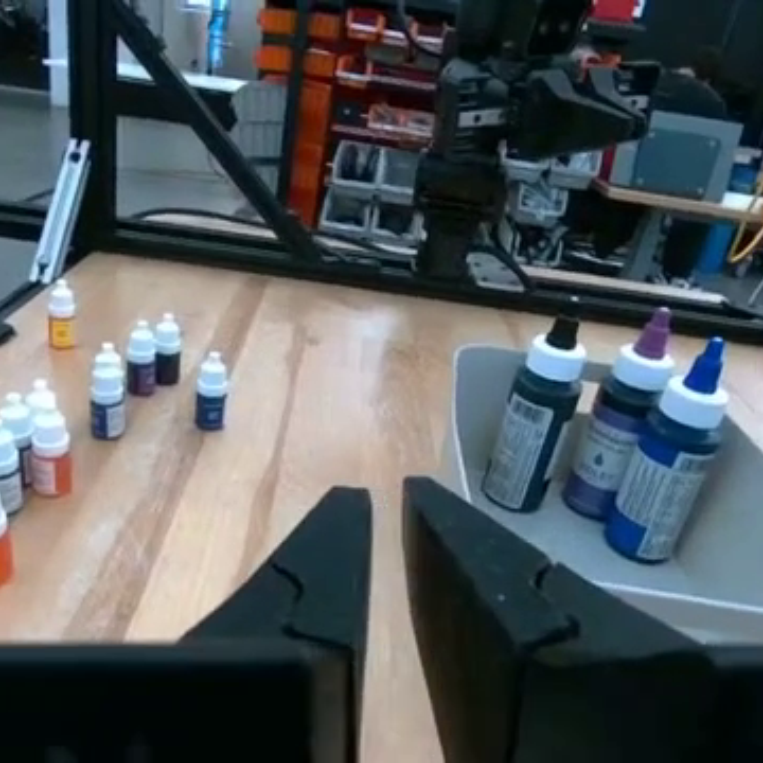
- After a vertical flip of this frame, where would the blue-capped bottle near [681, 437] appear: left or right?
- Right.
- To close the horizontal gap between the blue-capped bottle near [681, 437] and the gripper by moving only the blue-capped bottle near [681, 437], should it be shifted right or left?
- Left.
